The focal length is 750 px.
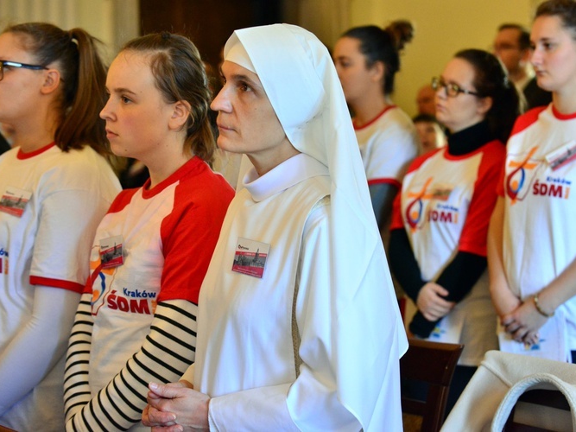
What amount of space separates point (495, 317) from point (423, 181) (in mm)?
604

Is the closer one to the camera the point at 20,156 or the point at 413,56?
the point at 20,156

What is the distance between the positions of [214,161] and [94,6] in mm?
2185

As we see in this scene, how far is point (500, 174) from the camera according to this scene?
285cm

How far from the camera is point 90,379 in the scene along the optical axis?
77.3 inches

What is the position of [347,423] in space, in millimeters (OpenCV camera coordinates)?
(118, 410, 1483)

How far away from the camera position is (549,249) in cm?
253

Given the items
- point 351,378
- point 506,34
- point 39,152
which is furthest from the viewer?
point 506,34

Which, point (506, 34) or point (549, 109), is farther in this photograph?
point (506, 34)

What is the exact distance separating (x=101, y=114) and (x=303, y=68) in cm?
65

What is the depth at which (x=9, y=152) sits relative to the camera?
8.30 ft

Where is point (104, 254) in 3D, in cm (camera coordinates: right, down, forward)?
(-48, 10, 197)

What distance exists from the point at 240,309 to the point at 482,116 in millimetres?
1790

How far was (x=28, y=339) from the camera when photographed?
211 centimetres

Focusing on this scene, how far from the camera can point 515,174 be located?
2658mm

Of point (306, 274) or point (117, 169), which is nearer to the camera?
point (306, 274)

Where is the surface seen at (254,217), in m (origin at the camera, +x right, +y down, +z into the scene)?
(-0.07, 0.00, 1.62)

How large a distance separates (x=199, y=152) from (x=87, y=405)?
708 mm

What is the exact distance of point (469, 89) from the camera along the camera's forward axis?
299 centimetres

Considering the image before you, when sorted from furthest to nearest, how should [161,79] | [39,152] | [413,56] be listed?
[413,56] > [39,152] > [161,79]

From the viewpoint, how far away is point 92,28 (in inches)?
150

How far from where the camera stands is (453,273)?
2.80 meters

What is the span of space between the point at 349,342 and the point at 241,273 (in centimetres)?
29
